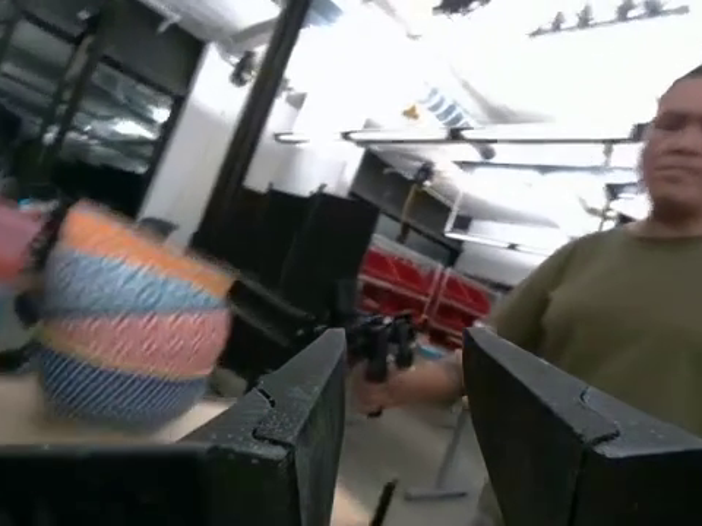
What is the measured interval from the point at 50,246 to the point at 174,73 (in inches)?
175.27

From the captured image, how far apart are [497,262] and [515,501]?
546.4 cm

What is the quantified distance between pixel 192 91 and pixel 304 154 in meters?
1.32

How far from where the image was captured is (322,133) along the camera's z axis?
16.624ft

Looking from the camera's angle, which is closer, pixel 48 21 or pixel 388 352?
pixel 388 352

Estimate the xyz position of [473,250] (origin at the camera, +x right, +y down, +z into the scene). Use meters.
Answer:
(1.400, -0.141, 5.396)

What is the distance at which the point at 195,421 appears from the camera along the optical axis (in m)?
0.43

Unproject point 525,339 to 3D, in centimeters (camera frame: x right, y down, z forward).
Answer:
(25.7, 11.3, 68.7)

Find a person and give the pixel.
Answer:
[650, 336]

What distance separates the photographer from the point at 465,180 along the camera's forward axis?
213.84 inches

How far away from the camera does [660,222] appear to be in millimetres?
614

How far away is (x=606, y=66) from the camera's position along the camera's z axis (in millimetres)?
3359

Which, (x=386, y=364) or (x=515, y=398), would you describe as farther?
(x=386, y=364)

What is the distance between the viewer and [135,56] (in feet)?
13.10

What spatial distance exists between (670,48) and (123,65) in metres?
4.07

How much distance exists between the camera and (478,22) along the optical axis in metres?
3.49

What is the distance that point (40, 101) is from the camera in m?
3.52

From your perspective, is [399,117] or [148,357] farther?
[399,117]
